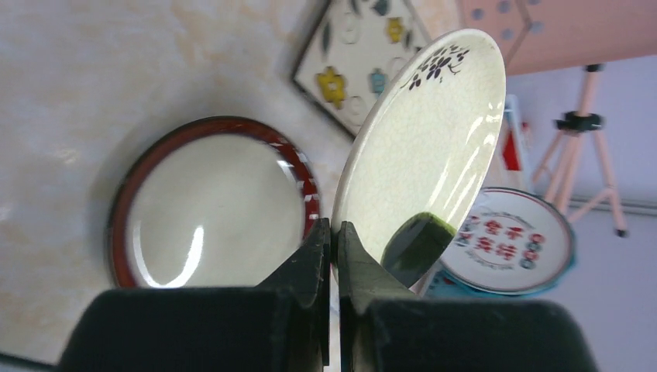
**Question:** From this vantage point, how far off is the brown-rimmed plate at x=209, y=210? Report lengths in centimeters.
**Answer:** Approximately 29 cm.

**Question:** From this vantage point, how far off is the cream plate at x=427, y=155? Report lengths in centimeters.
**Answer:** Approximately 19 cm.

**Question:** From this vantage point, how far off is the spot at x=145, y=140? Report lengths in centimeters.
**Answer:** Approximately 26 cm.

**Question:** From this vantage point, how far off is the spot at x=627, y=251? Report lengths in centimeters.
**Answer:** Approximately 82 cm.

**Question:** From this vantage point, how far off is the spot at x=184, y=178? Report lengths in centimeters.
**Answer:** Approximately 28 cm.

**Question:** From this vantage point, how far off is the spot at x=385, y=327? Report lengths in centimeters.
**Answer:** Approximately 3 cm.

